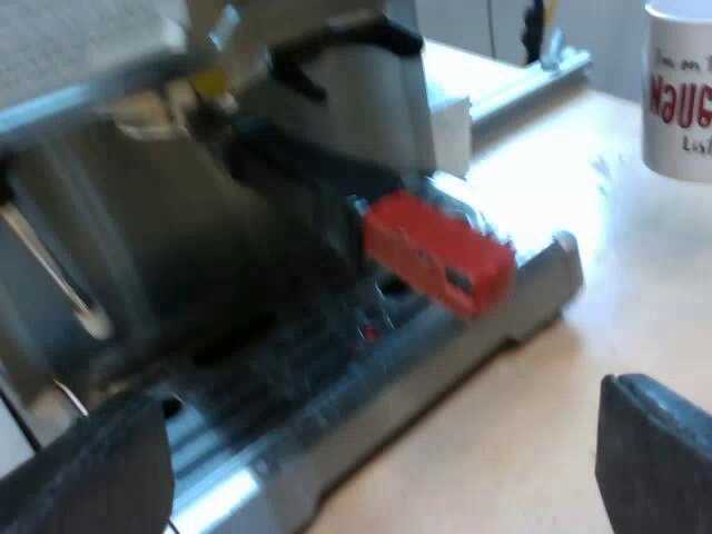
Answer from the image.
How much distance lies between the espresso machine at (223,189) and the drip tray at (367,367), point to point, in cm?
My estimate is 12.9 cm.
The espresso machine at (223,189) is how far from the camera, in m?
0.380 m.
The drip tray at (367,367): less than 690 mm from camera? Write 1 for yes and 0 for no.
1
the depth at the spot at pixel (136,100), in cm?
21.5 cm.
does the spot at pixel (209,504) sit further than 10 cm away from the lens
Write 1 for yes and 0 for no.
1
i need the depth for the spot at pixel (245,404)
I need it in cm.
About 34.0 cm from the camera.
